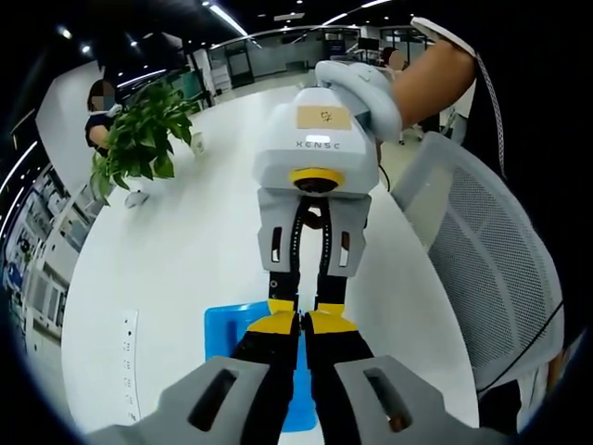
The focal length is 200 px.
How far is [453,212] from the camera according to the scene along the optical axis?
0.884 ft

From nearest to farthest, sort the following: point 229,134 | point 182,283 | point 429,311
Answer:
1. point 429,311
2. point 182,283
3. point 229,134

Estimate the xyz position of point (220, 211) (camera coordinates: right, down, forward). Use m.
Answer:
(-0.179, -0.026, 0.417)

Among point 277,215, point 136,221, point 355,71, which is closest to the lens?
point 355,71

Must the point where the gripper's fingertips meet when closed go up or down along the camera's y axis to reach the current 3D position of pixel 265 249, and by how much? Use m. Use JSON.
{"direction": "up", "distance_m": 0.038}

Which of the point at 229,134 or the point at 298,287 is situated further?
the point at 229,134

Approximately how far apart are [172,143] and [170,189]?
0.578 metres

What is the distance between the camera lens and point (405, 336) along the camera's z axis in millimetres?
207

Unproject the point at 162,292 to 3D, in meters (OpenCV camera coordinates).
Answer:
(-0.271, 0.136, 0.298)

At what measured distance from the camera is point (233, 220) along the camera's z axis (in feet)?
1.294

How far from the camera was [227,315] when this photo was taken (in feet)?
0.765

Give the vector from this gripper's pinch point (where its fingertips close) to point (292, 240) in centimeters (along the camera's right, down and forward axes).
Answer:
(-0.9, -4.6, 3.2)

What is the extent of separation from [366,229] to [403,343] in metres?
0.203

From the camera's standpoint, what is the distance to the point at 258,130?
701 mm

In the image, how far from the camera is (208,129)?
2.835 ft

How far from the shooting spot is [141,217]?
1.541 ft

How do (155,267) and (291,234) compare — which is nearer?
(291,234)

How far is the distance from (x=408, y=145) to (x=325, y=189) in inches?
90.24

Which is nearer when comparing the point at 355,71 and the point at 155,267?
the point at 355,71

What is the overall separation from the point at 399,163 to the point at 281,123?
191.7 cm

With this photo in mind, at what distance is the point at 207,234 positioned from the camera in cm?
38.0

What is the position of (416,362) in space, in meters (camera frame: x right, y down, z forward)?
(0.156, 0.186, 0.178)

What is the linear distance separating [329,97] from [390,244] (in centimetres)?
28.0

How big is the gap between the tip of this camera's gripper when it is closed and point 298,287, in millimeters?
172

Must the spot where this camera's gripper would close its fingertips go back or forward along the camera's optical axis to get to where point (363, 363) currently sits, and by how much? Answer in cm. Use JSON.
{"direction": "back", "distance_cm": 6.3}

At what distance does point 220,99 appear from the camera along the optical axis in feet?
13.211

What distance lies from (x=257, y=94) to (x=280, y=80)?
4.113 m
